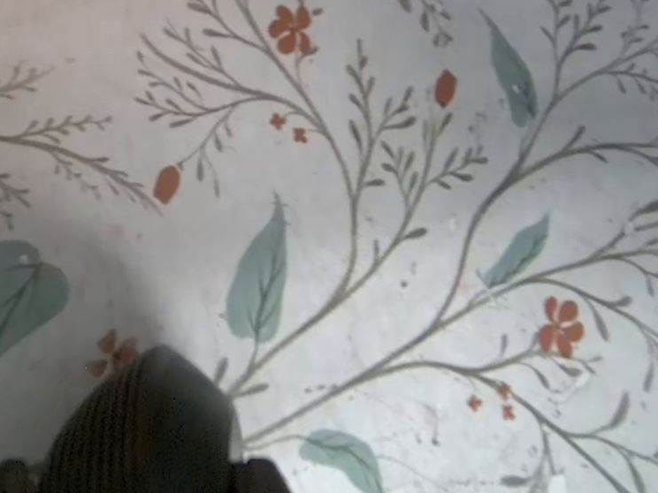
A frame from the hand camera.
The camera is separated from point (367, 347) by 16.0cm.
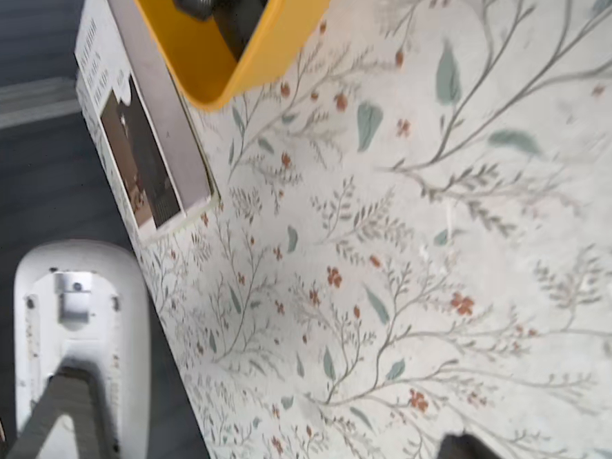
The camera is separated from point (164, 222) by 50.1cm.
